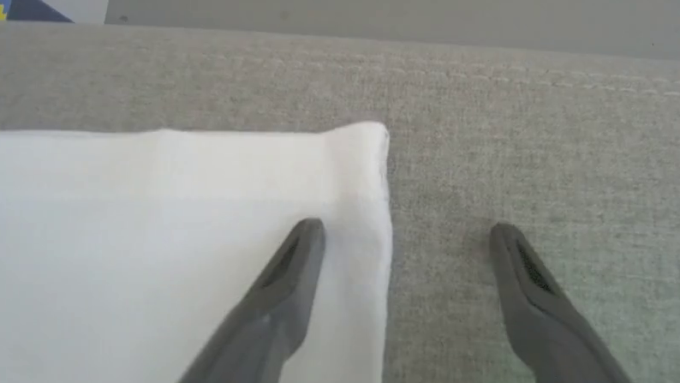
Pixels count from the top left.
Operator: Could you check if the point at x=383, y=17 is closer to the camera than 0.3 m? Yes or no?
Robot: No.
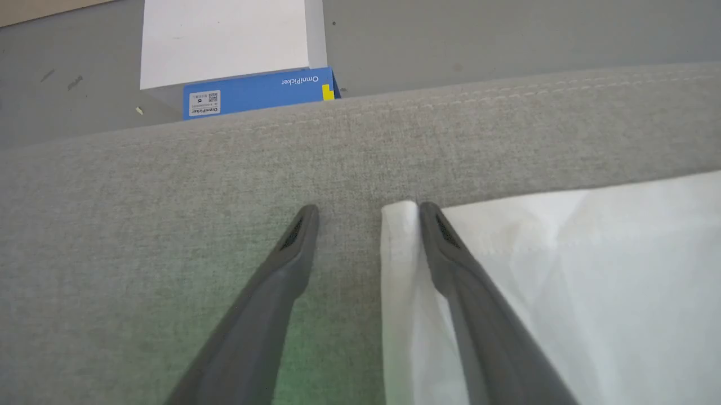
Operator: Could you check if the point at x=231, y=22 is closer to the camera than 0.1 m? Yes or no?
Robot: No.
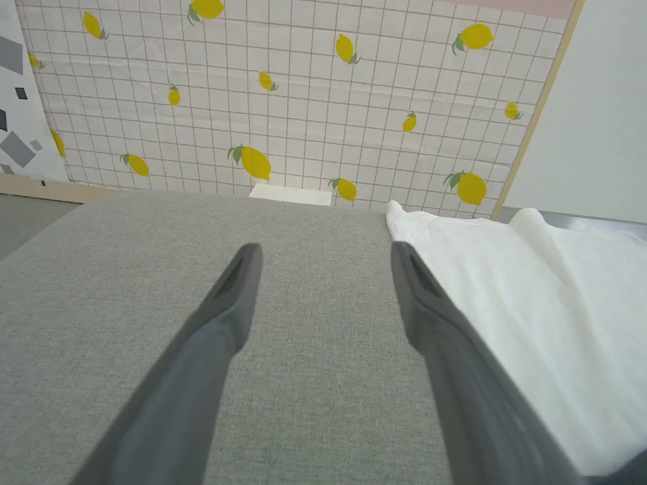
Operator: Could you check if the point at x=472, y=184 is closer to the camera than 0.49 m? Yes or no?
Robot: No.
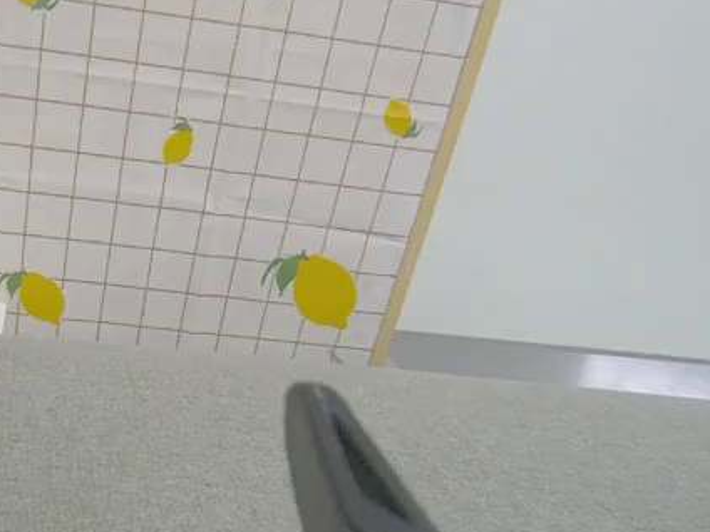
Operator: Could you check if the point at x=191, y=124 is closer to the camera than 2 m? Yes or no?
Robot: Yes.
